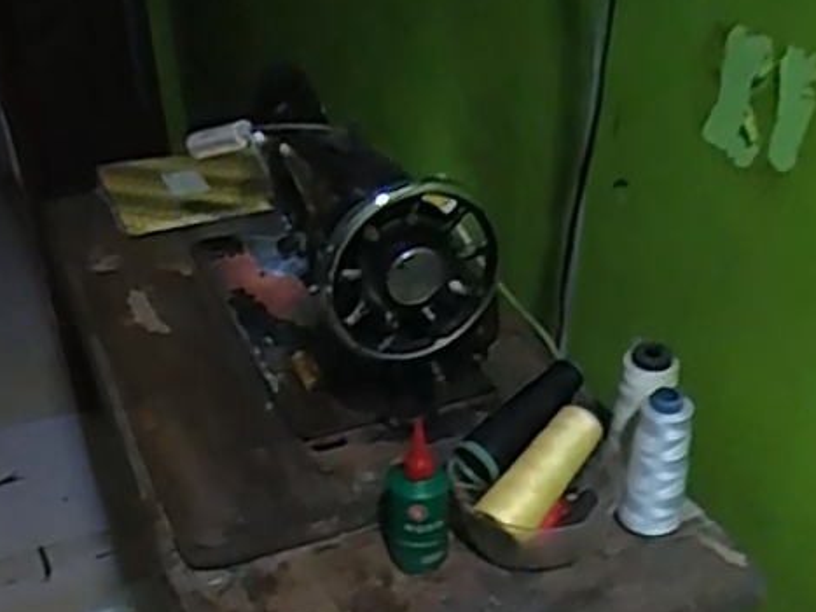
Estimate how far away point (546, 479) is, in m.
0.71
